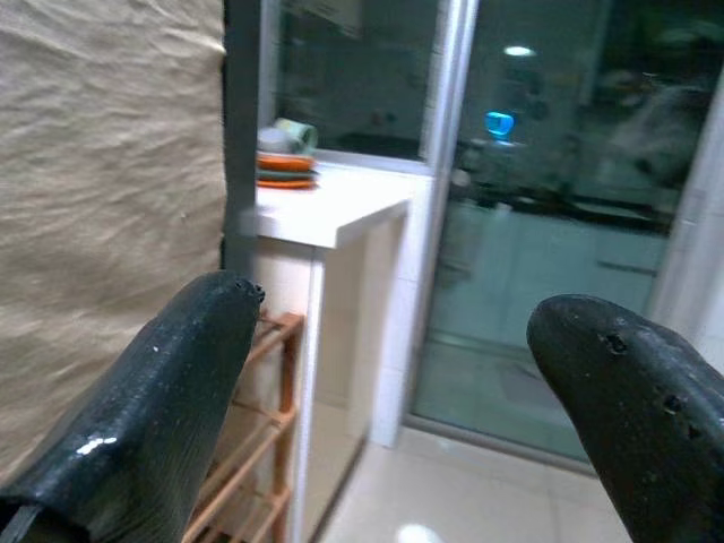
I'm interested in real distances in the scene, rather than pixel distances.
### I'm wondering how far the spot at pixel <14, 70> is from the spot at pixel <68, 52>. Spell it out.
Thirty-nine millimetres

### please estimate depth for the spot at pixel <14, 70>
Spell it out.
Two hundred seventy-three millimetres

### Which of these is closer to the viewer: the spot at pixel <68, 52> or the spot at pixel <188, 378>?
The spot at pixel <188, 378>

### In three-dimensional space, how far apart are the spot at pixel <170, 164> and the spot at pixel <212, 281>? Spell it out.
Three hundred fifty-six millimetres

